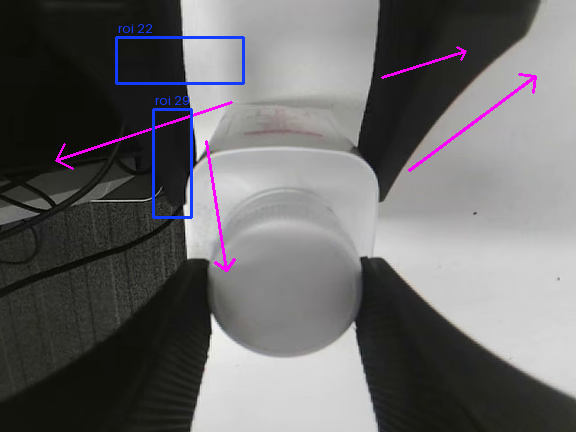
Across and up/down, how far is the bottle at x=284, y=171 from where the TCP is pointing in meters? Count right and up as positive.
(0.000, 0.029)
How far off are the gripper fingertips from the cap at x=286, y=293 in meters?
0.011
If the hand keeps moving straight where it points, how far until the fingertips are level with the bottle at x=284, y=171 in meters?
0.018
